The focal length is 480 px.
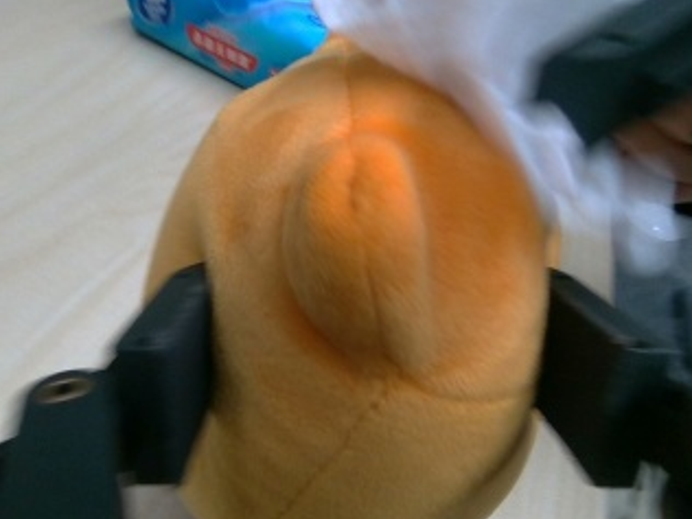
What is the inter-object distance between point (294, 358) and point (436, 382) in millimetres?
22

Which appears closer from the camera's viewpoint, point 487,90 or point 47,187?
point 487,90

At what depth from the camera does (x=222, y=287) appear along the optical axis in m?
0.079

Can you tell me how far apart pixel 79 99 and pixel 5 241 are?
122mm

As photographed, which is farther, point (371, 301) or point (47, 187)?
point (47, 187)

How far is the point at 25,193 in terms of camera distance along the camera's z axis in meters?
0.223

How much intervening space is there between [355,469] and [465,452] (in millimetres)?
17

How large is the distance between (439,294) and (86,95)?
30.1cm

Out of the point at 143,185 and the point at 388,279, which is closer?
the point at 388,279

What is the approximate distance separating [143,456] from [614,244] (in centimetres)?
31.0

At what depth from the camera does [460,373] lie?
0.233ft

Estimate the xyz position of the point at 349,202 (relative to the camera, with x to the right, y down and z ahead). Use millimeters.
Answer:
(0, -8, 66)

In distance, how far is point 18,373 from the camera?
6.56 inches

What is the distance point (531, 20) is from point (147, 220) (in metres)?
0.201

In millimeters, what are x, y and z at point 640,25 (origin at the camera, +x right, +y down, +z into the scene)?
(44, -35, 73)

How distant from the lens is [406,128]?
0.071 meters

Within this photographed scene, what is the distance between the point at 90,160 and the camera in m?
0.249

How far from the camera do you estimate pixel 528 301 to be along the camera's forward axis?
0.245 ft

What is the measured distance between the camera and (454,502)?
3.02 inches

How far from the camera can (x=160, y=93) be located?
30.7cm

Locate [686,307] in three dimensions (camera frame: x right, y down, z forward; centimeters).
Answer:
(87.5, 12.4, 125.6)
